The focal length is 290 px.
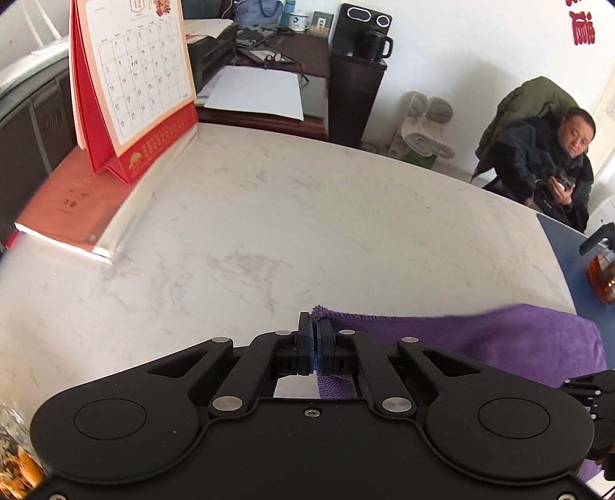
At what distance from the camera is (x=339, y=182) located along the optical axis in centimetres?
41.9

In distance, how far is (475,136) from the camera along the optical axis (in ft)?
5.934

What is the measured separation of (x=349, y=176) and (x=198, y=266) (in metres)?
0.264

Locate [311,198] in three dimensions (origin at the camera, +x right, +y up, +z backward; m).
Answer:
(0.000, 0.070, -0.386)

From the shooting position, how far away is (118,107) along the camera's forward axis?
23.6 cm

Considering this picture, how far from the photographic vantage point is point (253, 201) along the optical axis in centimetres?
36.3

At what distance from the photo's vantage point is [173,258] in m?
0.291

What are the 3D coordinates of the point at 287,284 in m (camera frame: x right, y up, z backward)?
(-0.025, -0.037, -0.300)

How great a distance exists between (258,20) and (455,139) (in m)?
1.593

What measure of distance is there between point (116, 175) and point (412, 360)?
0.385 m

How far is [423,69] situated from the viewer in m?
1.510

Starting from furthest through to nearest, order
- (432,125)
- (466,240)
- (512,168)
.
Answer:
(432,125) > (512,168) > (466,240)

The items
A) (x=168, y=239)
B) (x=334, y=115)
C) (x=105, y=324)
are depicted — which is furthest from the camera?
(x=334, y=115)

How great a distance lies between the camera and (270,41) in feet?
3.204

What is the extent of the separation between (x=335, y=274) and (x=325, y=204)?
4.33 inches

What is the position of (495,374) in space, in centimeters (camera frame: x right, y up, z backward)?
(5.2, -3.5, -6.3)

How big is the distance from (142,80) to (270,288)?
0.292 meters

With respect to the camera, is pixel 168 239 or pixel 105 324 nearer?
pixel 105 324

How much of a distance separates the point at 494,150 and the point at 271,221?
125.0cm

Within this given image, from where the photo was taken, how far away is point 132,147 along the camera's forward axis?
28.1 centimetres

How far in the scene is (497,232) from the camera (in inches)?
17.12

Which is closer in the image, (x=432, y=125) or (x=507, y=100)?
(x=507, y=100)
